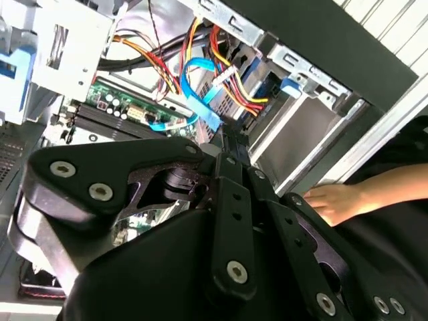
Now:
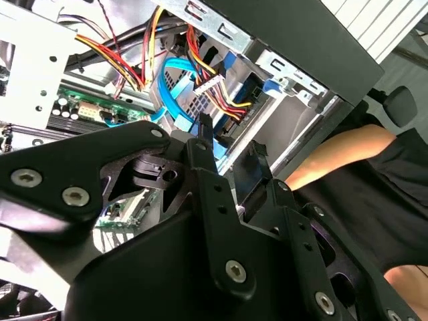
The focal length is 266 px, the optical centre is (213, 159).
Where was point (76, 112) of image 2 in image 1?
[125, 113]
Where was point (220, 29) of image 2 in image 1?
[230, 21]
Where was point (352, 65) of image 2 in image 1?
[374, 66]
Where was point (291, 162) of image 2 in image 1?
[314, 168]
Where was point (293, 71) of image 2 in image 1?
[308, 68]
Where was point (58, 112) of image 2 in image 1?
[111, 111]
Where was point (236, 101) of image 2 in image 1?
[254, 97]
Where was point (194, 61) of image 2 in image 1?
[214, 56]
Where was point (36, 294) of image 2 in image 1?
hidden
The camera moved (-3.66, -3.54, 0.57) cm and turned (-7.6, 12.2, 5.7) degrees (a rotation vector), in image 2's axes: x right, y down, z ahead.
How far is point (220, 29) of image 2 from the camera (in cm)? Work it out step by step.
Same point in image 1: (230, 21)
Lens distortion: small
With the camera's turn undone = (230, 21) rotated by (7.6, -12.2, -5.7) degrees = (155, -28)
Parallax in x = 155 - 220 = -65 px
Pixels from centre = 155 - 213 = -58 px
Depth = (focal length * move right - pixels from centre * move ahead) / parallax = (266 * (-3.66) - (-58) * 0.57) / (-65) = (-973.56 - (-33.06)) / (-65) = -940.5 / (-65) = 14.5 cm
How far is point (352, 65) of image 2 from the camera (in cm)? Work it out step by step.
Same point in image 1: (374, 66)
Lens distortion: small
With the camera's turn undone = (374, 66) rotated by (7.6, -12.2, -5.7) degrees = (300, 23)
Parallax in x = 300 - 352 = -52 px
Pixels from centre = 300 - 213 = 87 px
Depth = (focal length * move right - pixels from centre * move ahead) / parallax = (266 * (-3.66) - 87 * 0.57) / (-52) = (-973.56 - 49.59) / (-52) = -1023.15 / (-52) = 19.7 cm
